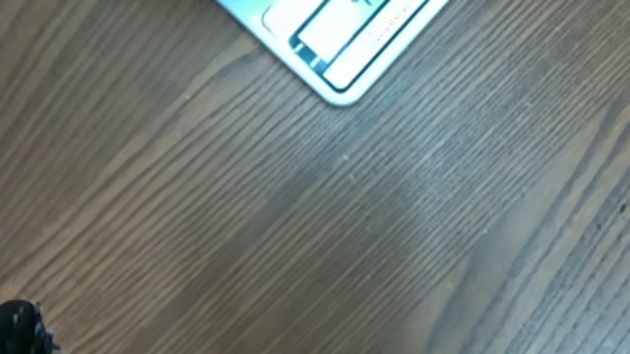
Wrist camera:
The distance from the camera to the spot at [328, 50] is 306 mm.
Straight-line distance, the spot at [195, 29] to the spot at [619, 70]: 223 mm.
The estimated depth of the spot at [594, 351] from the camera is 317 mm.
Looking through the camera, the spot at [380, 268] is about 323 mm away.
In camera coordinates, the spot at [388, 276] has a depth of 323 mm.
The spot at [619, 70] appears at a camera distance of 313 mm.
